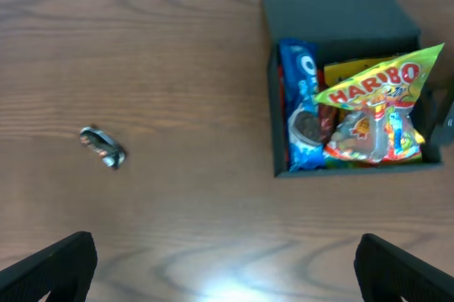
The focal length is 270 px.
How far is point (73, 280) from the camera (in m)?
0.08
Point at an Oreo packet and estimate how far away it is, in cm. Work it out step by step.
Position in the image: (297, 50)
Opposite edges: (296, 39), (307, 169)
Span in the image = √((307 − 296)² + (169 − 39)²) = 130 px
Real span ≈ 17.2 cm
Depth = focal length × real span / span in the image = 270 × 17.2 / 130 = 35.7 cm
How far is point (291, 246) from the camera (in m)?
0.40
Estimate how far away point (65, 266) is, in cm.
8.0
